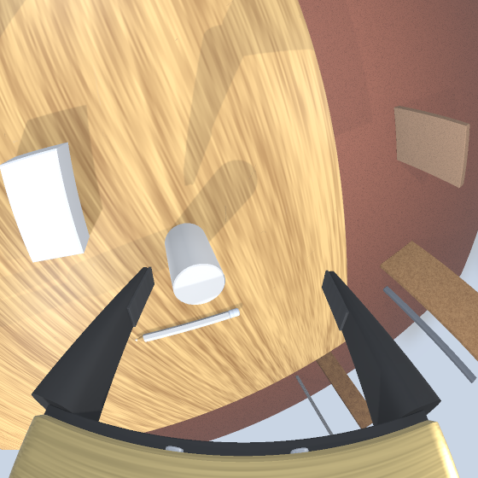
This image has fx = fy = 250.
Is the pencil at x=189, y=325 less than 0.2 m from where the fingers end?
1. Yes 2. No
1
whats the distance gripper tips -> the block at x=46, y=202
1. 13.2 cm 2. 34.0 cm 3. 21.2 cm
1
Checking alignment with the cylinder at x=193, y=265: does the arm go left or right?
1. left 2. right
1
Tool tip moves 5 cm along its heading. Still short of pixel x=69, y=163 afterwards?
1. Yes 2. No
2
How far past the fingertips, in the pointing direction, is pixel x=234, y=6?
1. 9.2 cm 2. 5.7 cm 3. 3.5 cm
2
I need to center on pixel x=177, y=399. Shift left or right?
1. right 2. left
2
